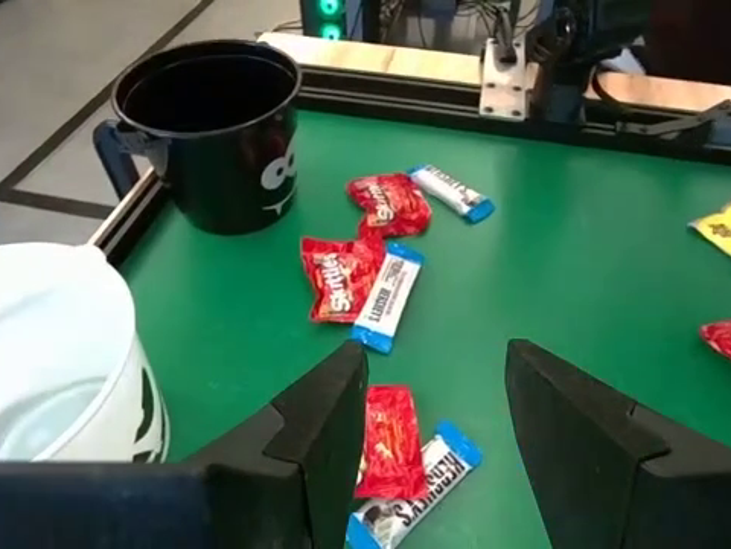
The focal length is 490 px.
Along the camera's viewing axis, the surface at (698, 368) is 0.35 m out.
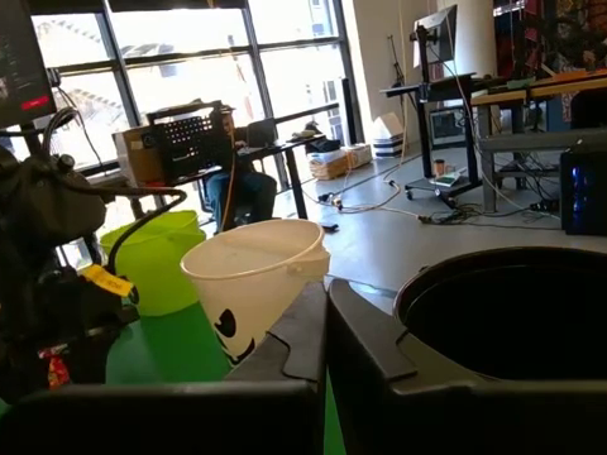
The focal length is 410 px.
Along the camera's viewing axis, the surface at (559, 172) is 2.48 m out.
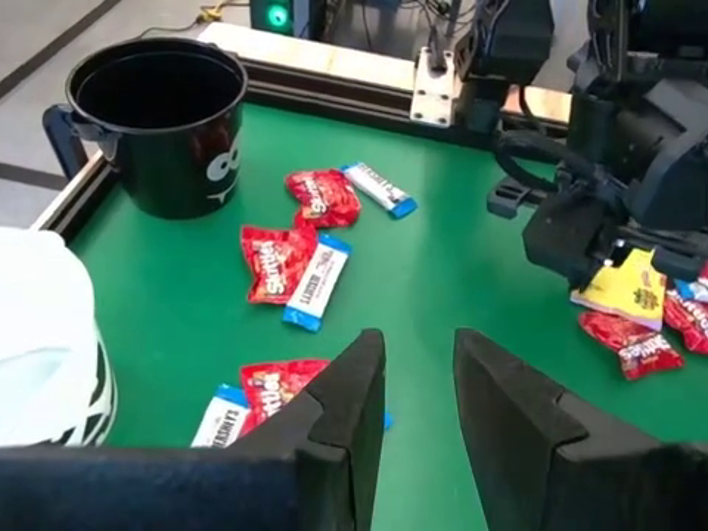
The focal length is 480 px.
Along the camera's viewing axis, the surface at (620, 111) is 0.29 m out.
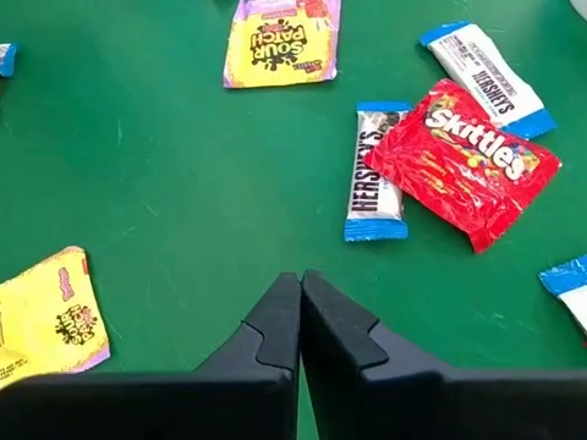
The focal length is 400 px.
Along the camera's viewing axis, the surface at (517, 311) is 0.20 m out.
